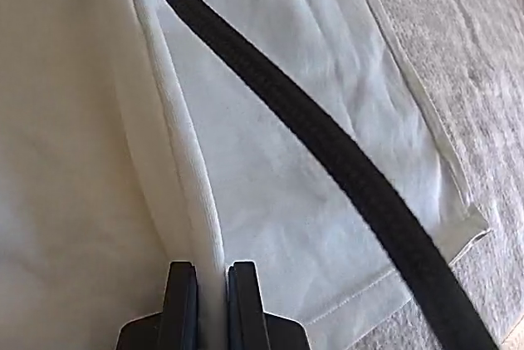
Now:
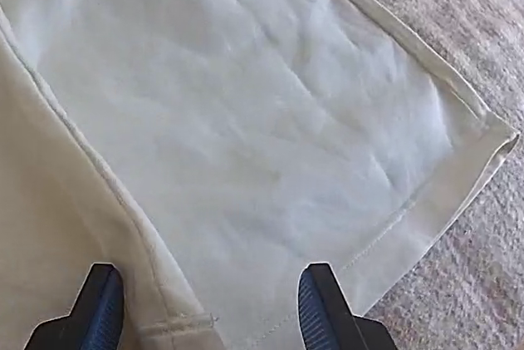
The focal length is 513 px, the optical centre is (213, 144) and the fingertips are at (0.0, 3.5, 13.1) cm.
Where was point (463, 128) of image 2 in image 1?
[451, 208]
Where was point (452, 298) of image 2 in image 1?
[411, 345]
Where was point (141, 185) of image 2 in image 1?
[221, 173]
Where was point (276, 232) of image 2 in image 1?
[315, 250]
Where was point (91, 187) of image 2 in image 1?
[187, 161]
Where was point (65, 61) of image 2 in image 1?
[175, 25]
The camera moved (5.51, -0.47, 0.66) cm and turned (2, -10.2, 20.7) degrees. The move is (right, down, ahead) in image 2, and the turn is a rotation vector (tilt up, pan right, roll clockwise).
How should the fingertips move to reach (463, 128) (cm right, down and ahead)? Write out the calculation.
Match in image 1: (451, 208)
Lens distortion: noticeable, but triangulation still works here
With the camera's turn undone = (451, 208) rotated by (-2, 10.2, -20.7) degrees = (584, 118)
Shift in x = 584 - 463 = 121 px
Pixels from centre = 584 - 213 = 371 px
Depth = (focal length · move right - pixels from centre · move ahead) / shift = (513 · 5.51 - 371 · 0.66) / 121 = (2826.63 - 244.86) / 121 = 2581.77 / 121 = 21.3 cm
Right of the camera ≈ 11.4 cm
Down from the camera ≈ -0.7 cm
From the fingertips = (right, down, depth) - fingertips = (11.4, -0.7, 21.3) - (0.0, 3.5, 13.1) = (11.4, -4.2, 8.2) cm
Would the fingertips close on that exact spot? no
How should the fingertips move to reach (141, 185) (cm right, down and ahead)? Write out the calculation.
Match in image 1: (221, 173)
Lens distortion: small
With the camera's turn undone = (221, 173) rotated by (-2, 10.2, -20.7) degrees = (325, 170)
Shift in x = 325 - 141 = 184 px
Pixels from centre = 325 - 213 = 112 px
Depth = (focal length · move right - pixels from centre · move ahead) / shift = (513 · 5.51 - 112 · 0.66) / 184 = (2826.63 - 73.92) / 184 = 2752.71 / 184 = 15.0 cm
Right of the camera = (x - centre x) · depth / focal length = (141 - 213) · 15.0 / 513 = -2.1 cm
Down from the camera = (y - centre y) · depth / focal length = (185 - 144) · 15.0 / 513 = 1.2 cm
From the fingertips = (right, down, depth) - fingertips = (-2.1, 1.2, 15.0) - (0.0, 3.5, 13.1) = (-2.1, -2.3, 1.9) cm
Would the fingertips close on that exact spot? no
